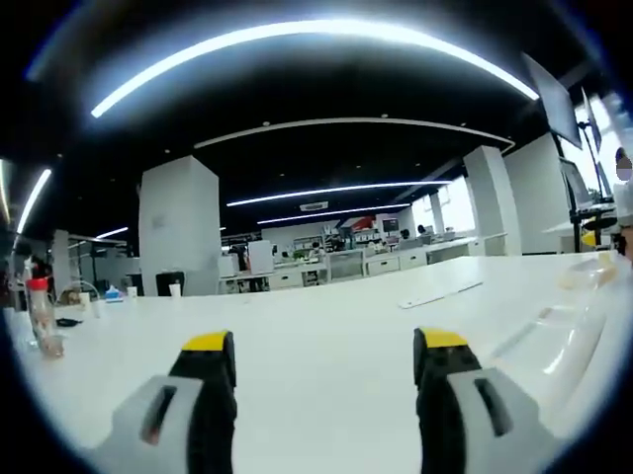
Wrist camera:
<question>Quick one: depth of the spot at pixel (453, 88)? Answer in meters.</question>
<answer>1.888 meters.</answer>
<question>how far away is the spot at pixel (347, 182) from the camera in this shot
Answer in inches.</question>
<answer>191.8 inches.</answer>
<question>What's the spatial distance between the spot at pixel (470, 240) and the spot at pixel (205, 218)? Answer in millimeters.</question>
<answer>4220 millimeters.</answer>
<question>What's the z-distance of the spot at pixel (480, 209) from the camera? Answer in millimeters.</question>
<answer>3816 millimeters.</answer>
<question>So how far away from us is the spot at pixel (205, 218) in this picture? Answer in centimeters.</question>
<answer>299.8 centimeters.</answer>
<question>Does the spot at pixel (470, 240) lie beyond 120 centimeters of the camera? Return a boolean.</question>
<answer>True</answer>
